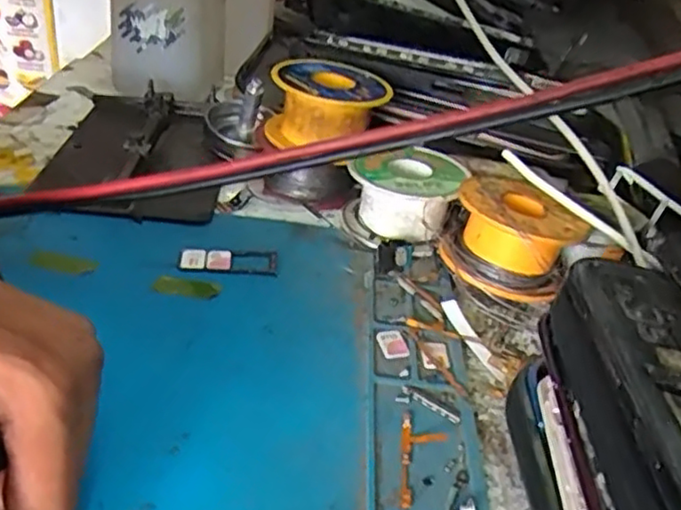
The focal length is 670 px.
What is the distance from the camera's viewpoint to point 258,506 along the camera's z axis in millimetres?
173

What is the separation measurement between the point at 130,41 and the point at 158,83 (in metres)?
0.028

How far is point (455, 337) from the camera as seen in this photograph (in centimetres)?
24.2

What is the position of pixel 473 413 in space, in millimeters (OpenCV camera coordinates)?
(42, 50, 211)

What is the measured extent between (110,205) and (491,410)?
17.5 cm

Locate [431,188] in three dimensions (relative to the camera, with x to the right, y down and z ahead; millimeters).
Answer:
(38, -28, 282)

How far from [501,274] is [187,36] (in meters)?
0.225

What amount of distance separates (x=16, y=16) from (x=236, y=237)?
1.371 meters

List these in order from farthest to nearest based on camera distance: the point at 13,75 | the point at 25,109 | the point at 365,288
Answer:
the point at 13,75, the point at 25,109, the point at 365,288

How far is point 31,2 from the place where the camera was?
1379 millimetres

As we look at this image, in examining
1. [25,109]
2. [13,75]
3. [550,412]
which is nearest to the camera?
[550,412]

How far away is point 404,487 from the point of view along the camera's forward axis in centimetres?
18.4

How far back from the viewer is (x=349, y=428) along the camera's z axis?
19.9 centimetres

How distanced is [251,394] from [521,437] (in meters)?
0.081

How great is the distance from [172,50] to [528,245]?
23.5 cm

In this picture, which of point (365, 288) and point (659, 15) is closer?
point (365, 288)

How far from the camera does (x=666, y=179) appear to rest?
0.282 meters

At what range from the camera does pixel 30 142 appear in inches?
13.10

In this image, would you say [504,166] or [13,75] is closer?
[504,166]

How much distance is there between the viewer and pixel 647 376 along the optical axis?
0.420 feet

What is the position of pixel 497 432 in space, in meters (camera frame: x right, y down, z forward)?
(0.049, 0.055, 0.210)

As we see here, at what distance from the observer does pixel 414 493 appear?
184mm

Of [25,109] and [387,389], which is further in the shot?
[25,109]
